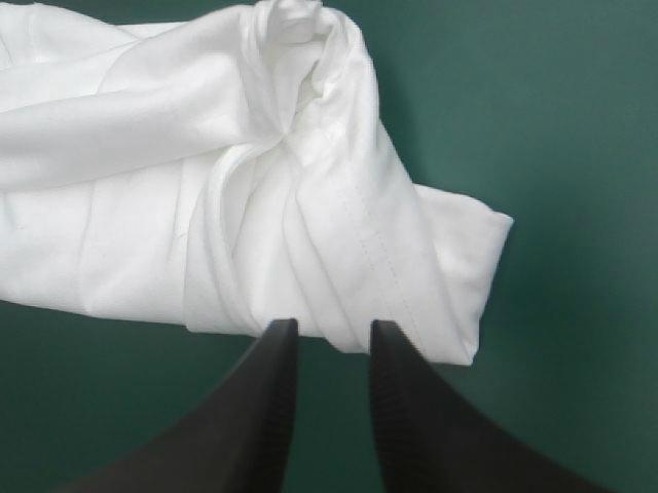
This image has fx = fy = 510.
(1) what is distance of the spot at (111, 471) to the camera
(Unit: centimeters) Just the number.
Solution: 6.2
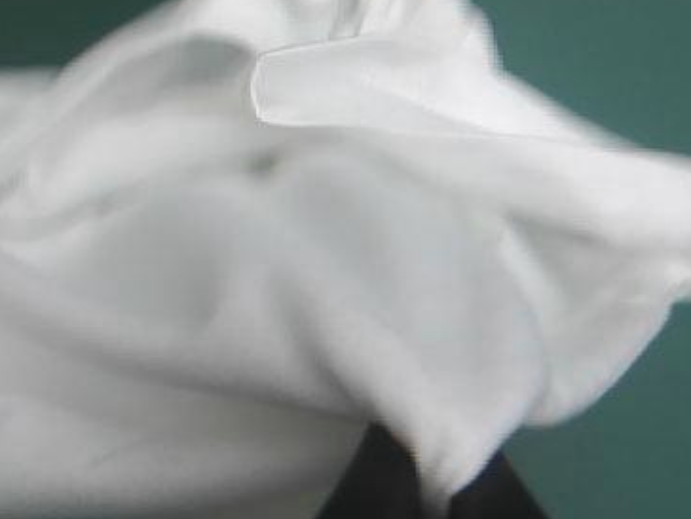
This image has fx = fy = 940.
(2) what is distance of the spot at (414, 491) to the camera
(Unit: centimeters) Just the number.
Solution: 9.9
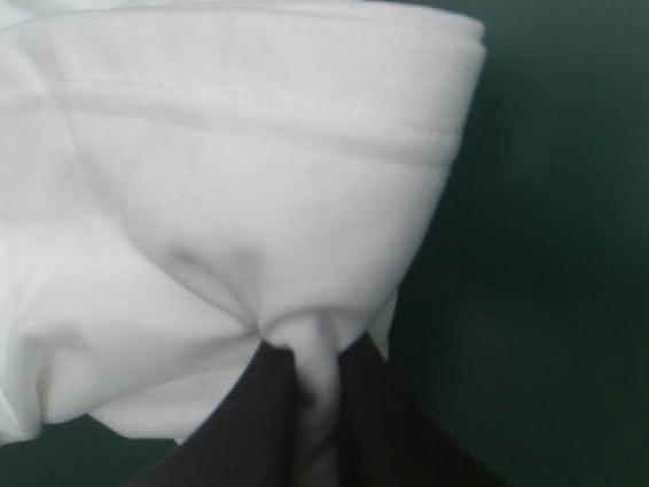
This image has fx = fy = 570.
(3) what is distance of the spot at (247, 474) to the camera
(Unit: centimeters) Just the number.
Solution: 6.9
